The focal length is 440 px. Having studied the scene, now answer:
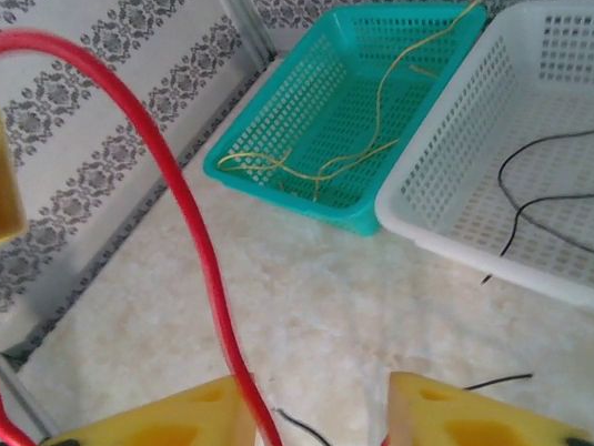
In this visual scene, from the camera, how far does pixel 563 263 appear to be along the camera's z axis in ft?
1.369

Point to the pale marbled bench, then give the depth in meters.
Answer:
[331,303], 0.511 meters

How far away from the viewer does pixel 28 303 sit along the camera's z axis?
2.373ft

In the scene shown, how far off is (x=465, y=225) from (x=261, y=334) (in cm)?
27.1

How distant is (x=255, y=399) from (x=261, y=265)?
0.510 meters

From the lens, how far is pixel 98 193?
2.500 ft

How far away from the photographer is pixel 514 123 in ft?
1.756

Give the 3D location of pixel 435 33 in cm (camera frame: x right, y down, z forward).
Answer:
(19.2, -26.2, 59.6)

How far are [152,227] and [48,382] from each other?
0.872 ft

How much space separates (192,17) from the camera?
79.7 cm

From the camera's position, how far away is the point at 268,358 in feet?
1.656

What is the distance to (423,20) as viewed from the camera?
0.594m

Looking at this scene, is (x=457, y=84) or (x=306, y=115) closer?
(x=457, y=84)

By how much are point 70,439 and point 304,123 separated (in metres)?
0.647

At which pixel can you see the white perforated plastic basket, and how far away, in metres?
(464,135), 0.500 metres

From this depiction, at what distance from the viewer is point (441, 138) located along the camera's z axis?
1.553 feet

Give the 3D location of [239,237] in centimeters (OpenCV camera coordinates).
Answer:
(-8.2, 2.2, 63.3)

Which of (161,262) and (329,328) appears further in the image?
(161,262)

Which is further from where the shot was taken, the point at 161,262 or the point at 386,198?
the point at 161,262
